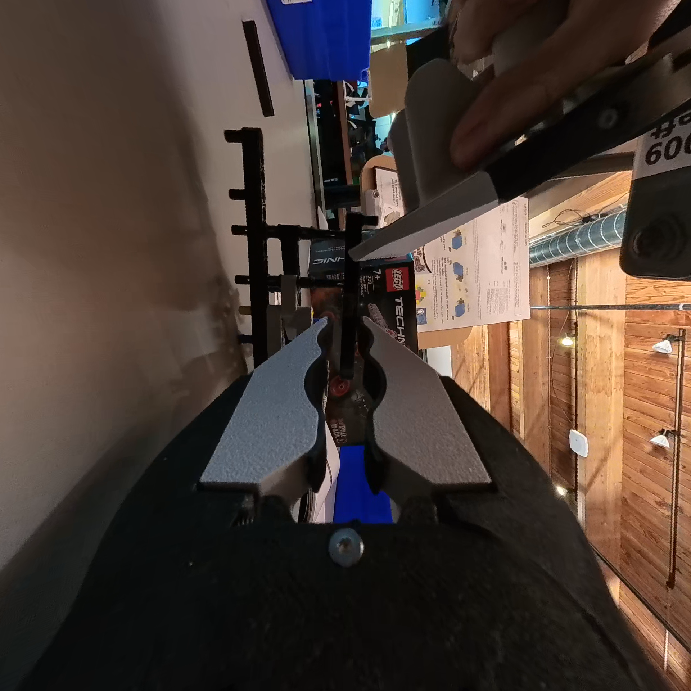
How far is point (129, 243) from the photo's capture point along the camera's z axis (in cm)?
8.9

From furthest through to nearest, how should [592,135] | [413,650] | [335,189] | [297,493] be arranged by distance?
1. [335,189]
2. [592,135]
3. [297,493]
4. [413,650]

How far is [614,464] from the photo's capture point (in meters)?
3.21

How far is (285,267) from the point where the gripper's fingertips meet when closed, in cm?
4.1

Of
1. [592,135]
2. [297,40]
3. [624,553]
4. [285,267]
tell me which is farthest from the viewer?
[624,553]

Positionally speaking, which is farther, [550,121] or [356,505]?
[356,505]

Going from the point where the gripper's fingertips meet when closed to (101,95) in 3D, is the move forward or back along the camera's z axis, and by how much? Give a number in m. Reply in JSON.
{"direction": "back", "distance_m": 0.069}

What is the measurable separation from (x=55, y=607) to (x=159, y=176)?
0.12m

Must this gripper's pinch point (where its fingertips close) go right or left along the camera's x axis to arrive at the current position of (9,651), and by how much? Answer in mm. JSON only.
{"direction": "left", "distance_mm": 61}

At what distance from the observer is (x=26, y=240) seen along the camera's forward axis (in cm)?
6.1

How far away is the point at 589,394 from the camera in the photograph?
3.16m

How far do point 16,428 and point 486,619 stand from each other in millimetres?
90

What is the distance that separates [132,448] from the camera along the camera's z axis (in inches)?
3.29

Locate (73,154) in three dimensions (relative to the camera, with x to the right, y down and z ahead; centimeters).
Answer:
(-6.9, -4.8, 7.3)

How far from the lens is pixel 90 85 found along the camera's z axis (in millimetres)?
80

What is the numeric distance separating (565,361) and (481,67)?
15.950 feet

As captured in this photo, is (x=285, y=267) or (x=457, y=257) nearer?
(x=285, y=267)

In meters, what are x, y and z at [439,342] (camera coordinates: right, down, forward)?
(0.182, -0.006, 0.564)

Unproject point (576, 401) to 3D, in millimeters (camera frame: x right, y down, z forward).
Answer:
(3072, 746, 3864)

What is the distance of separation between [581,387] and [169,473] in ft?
13.57

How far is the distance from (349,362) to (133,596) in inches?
4.80

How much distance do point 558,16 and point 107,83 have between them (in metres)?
0.16

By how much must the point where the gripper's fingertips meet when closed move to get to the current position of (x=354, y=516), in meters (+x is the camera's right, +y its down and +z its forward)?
(0.013, 0.257, 0.257)

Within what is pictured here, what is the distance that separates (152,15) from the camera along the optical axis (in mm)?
109

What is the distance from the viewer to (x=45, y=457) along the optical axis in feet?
0.20

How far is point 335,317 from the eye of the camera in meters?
0.39

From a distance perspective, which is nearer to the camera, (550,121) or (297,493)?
(297,493)
